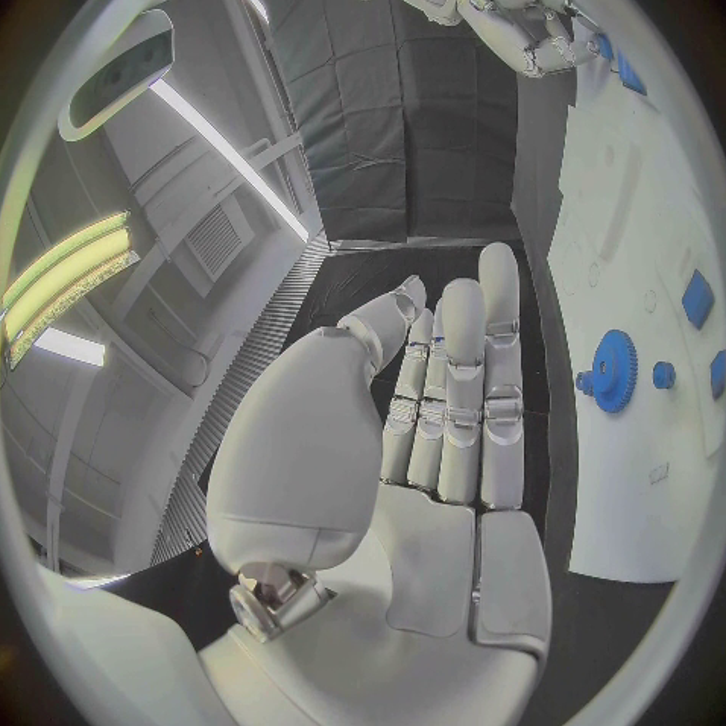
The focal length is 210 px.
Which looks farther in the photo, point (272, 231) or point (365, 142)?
point (272, 231)

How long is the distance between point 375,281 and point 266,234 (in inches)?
60.80

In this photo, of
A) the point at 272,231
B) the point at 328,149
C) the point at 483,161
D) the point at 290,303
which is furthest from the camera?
the point at 272,231

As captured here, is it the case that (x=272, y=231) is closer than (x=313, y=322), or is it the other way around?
(x=313, y=322)

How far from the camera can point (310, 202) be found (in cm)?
237.4

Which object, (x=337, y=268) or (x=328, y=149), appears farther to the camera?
(x=337, y=268)

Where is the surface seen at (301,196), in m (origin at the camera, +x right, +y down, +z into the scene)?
(-0.805, -1.735, 2.292)

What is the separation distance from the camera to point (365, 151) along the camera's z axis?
0.892 m

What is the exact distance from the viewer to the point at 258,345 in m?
1.209

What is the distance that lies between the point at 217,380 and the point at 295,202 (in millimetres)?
2046

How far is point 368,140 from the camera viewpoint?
84.3 centimetres

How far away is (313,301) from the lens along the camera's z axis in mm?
1233

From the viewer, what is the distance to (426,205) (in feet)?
3.337

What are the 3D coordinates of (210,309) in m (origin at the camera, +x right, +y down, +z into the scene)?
(-1.335, -0.379, 1.493)

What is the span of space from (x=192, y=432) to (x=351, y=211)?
154.8cm

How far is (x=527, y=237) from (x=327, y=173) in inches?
45.53

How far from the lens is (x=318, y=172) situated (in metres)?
1.066

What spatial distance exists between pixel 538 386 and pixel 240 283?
2.158 metres

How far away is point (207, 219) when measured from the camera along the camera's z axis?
51.12 inches

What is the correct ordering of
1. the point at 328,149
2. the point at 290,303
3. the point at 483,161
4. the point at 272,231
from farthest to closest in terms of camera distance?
the point at 272,231
the point at 290,303
the point at 328,149
the point at 483,161

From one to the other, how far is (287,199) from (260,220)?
551mm

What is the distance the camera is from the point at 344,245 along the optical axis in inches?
57.50

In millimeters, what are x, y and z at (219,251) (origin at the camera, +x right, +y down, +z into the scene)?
(-1269, -790, 1464)
